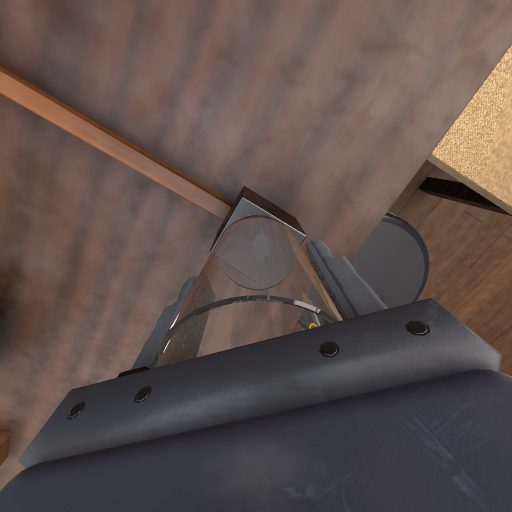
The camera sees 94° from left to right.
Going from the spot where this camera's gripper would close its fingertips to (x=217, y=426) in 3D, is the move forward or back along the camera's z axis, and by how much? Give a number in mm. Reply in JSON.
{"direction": "back", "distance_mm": 105}

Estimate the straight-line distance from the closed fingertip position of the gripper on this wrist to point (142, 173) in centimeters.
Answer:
19.2

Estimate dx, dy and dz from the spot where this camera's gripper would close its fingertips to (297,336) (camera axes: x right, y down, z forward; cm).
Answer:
(1.1, 1.1, -9.1)

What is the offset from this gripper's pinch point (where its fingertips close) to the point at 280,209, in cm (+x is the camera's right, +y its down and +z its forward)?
(3.1, -6.9, 14.1)

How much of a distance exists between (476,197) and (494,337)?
3.811 feet

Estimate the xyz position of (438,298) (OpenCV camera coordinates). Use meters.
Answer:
(0.994, 0.232, 1.293)

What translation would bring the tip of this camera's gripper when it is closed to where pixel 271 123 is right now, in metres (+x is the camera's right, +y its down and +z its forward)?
(0.018, -0.160, 0.112)

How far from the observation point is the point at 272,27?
9.19 inches

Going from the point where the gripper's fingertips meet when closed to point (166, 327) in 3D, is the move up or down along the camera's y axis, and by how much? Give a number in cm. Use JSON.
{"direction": "down", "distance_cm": 2.3}

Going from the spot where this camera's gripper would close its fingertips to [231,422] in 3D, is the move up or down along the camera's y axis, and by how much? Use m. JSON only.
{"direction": "down", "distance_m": 0.025}

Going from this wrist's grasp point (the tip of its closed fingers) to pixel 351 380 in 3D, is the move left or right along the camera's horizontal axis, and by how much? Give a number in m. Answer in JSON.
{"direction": "right", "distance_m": 0.020}

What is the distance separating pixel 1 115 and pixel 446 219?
144.4cm

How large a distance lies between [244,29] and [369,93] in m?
0.144

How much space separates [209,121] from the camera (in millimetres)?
266

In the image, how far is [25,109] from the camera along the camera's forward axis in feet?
0.848

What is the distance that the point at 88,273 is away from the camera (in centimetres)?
34.3

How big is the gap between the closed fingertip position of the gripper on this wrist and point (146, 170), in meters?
0.190

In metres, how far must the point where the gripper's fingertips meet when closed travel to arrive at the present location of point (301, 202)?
0.179

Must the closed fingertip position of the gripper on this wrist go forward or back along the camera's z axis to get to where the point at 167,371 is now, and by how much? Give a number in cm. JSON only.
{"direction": "back", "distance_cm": 8.8}

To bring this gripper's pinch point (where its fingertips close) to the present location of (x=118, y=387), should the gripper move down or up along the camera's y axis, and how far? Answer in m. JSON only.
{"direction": "down", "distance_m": 0.028}
